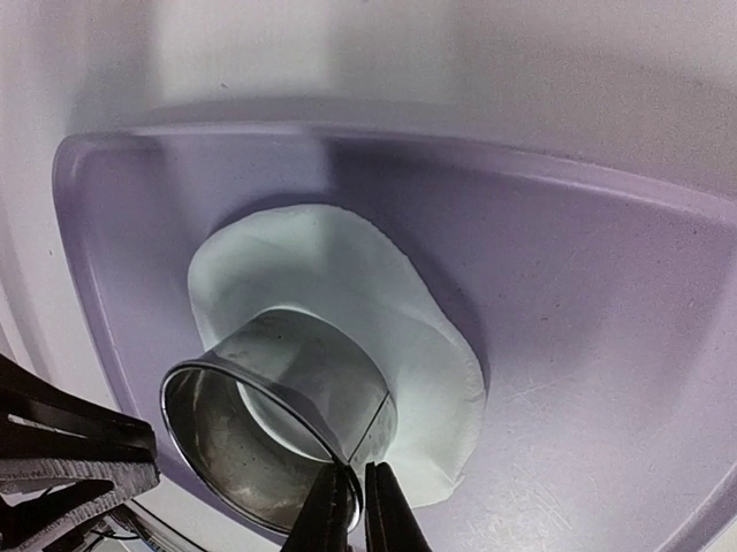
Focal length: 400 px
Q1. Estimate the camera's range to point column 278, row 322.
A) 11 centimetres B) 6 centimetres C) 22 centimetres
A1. A)

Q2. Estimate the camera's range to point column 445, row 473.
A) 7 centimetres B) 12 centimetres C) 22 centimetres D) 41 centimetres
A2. B)

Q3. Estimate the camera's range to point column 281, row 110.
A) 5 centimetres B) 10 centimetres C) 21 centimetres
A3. B)

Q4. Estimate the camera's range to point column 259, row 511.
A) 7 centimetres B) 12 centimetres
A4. B)

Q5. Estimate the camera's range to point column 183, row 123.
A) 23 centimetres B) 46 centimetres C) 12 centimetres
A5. C)

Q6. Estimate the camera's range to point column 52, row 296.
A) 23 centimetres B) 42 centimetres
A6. A)

